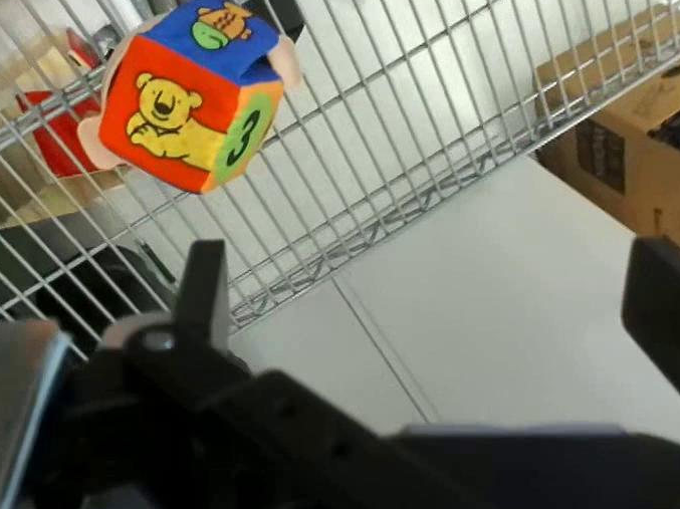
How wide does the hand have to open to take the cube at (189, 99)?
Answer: My estimate is 11.0 centimetres.
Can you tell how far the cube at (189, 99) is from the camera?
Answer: It's 43.9 centimetres away.
